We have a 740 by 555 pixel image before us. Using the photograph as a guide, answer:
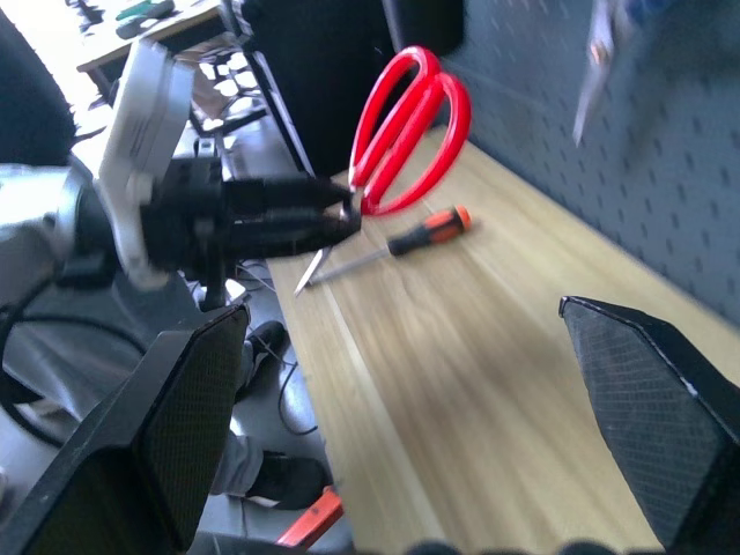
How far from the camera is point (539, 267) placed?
391 millimetres

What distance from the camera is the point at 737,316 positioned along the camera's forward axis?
0.297 metres

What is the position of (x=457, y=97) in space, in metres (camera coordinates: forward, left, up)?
(0.201, -0.041, 0.081)

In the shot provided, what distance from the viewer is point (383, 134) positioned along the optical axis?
23.5 centimetres

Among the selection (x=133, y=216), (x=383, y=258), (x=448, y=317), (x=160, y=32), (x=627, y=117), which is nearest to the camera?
(x=133, y=216)

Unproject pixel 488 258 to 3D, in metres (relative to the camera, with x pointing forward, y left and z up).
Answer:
(0.418, -0.114, 0.019)

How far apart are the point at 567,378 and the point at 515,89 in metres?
0.271

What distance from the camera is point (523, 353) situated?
33.7 centimetres

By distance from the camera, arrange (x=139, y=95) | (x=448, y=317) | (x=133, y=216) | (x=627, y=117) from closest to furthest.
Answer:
(x=139, y=95) < (x=133, y=216) < (x=627, y=117) < (x=448, y=317)

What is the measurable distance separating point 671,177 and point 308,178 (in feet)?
0.781

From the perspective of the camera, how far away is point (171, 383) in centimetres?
6.8

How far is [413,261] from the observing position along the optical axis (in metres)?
0.447

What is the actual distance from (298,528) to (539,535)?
570mm

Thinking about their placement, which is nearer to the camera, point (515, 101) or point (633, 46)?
point (633, 46)

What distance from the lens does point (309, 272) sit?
0.476 m

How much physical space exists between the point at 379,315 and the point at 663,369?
34.3 centimetres

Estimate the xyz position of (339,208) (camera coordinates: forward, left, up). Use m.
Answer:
(0.272, 0.015, 0.042)

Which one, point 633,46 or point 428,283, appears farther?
point 428,283

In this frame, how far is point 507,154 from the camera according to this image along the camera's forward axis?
49.7 cm

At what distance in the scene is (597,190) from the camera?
376 millimetres

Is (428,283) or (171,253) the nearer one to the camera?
(171,253)

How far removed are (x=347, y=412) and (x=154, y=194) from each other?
0.221 m

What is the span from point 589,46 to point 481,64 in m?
0.164
